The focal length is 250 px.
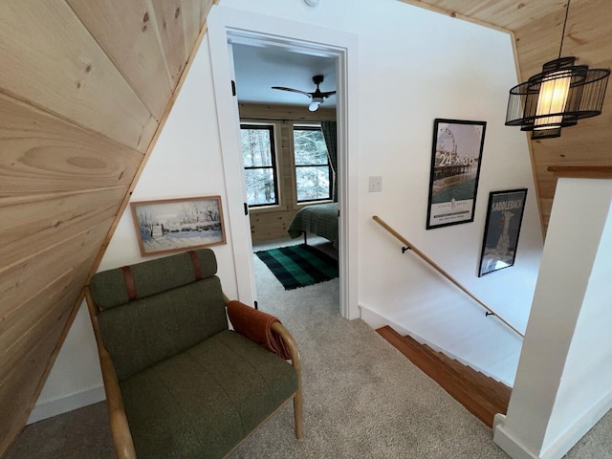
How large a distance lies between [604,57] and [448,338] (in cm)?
256

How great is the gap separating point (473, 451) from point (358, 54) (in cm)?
226

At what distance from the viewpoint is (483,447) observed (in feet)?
3.88

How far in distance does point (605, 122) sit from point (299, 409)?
9.35 feet

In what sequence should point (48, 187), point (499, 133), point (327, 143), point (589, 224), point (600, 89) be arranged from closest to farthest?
point (48, 187) → point (589, 224) → point (600, 89) → point (499, 133) → point (327, 143)

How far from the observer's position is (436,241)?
7.59 feet

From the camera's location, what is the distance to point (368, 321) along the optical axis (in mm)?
2125

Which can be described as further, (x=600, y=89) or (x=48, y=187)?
(x=600, y=89)

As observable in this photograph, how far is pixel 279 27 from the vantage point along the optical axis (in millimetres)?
1420

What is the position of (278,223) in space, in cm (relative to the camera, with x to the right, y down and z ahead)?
(-51, -12, 475)

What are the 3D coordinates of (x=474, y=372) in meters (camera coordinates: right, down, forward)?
(1.37, 1.16, 2.04)

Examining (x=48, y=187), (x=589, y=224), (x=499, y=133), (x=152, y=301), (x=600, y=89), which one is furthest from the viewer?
(x=499, y=133)

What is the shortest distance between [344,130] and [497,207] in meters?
1.87

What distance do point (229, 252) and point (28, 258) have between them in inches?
39.6

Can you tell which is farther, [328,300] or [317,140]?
[317,140]

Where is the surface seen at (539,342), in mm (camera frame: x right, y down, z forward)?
(953, 462, 1025)

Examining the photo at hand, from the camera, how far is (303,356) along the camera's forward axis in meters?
1.75

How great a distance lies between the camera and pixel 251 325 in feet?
4.11

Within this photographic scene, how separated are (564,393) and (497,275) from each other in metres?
2.12

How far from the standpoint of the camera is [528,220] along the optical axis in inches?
111

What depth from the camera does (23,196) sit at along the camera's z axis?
0.48 meters

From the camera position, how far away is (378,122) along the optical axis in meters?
1.80

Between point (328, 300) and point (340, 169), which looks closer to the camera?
point (340, 169)
